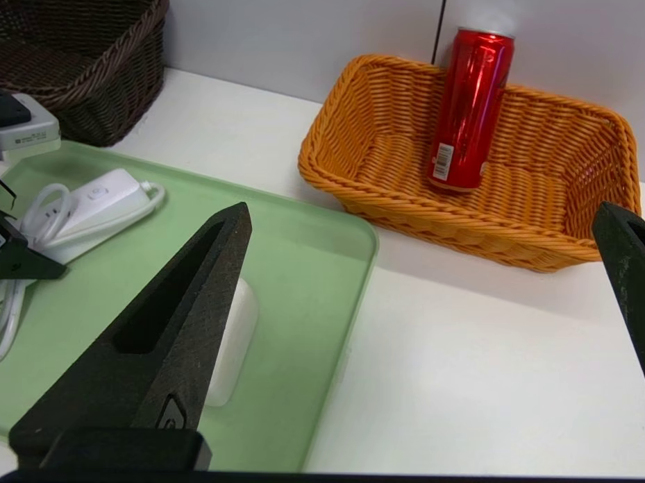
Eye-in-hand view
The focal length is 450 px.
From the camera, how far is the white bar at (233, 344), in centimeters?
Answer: 35.0 cm.
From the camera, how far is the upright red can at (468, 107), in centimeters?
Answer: 42.0 cm.
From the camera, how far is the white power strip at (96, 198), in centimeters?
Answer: 41.2 cm.
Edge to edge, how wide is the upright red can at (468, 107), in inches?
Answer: 2.2 in.
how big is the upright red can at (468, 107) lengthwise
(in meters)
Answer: 0.148 m.
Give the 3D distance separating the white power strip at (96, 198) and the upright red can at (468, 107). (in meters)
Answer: 0.355 m.
